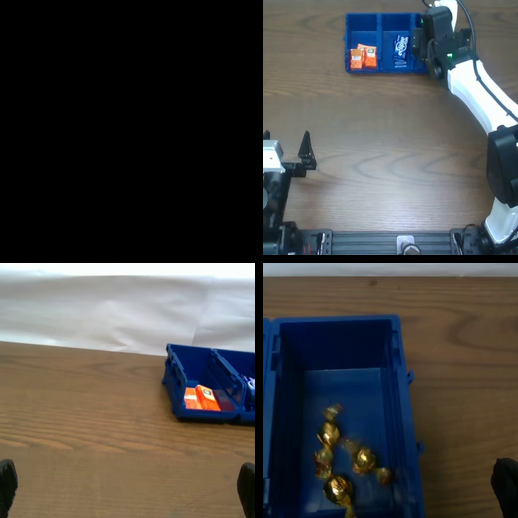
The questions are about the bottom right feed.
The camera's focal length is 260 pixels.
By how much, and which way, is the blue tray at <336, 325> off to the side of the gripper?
3.3 centimeters to the left or so.
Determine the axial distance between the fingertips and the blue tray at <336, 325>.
12.5 centimeters along the approach axis.
